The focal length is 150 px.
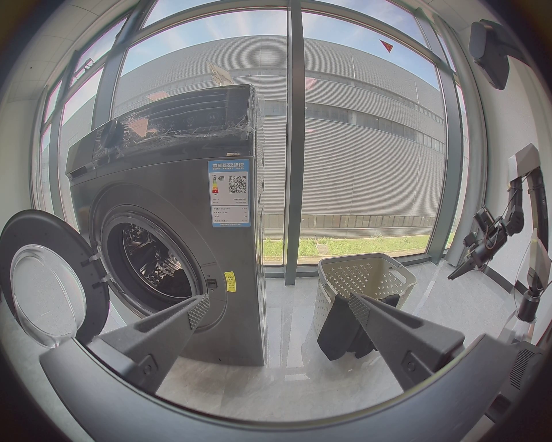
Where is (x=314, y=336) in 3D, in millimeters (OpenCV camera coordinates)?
(185, 546, 582)

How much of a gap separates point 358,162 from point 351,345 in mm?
964

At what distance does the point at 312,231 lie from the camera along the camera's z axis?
3.278ft

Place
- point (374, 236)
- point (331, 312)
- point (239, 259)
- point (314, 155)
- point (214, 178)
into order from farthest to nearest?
point (374, 236), point (314, 155), point (331, 312), point (239, 259), point (214, 178)

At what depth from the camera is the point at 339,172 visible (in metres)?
0.865

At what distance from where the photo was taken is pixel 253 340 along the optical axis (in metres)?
0.367

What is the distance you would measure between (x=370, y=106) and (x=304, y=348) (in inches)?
54.92

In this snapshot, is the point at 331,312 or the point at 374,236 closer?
the point at 331,312

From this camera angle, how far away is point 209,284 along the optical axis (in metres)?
0.300

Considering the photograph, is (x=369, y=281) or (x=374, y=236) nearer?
(x=369, y=281)

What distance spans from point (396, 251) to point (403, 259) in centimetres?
12.3

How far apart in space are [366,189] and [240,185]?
96.5 centimetres

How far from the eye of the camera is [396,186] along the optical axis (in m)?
0.906

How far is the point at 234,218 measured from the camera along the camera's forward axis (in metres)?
0.247

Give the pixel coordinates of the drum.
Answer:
[152, 261]

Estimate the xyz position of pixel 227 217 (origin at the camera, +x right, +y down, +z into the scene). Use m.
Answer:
(-0.081, -0.006, 0.246)

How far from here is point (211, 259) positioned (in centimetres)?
27.6

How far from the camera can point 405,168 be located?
2.824ft
